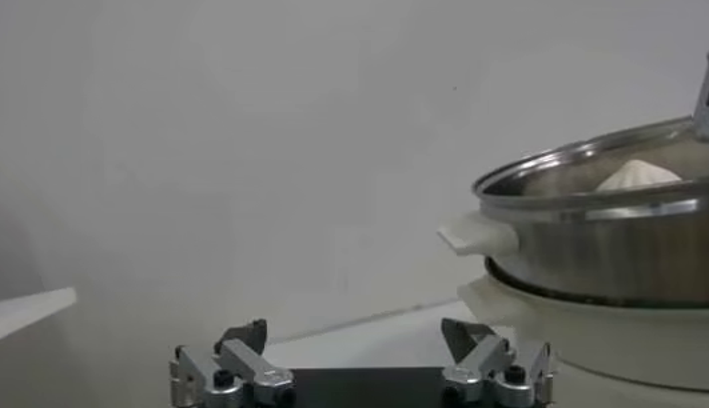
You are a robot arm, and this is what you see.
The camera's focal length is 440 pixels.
Quick one: depth of the spot at pixel (617, 239)? No need to be exact.
Answer:
26cm
What is the depth value of the spot at pixel (399, 55)? No need to be exact.
Answer:
66cm
In this picture, how far from the camera is the spot at pixel (582, 394)? No need to be exact.
Answer:
30cm
Is it the case that the spot at pixel (545, 323) is closer to the camera than the spot at pixel (237, 266)?
Answer:
Yes
Report the depth value at the spot at pixel (147, 26). No need to be exact.
Answer:
65cm
Let me check the distance from the spot at pixel (545, 323) to the spot at pixel (237, 266). No need to be exact.
Answer:
52cm
From this vantage point, how far off is the spot at pixel (84, 375)? No need to be exact.
Answer:
75cm
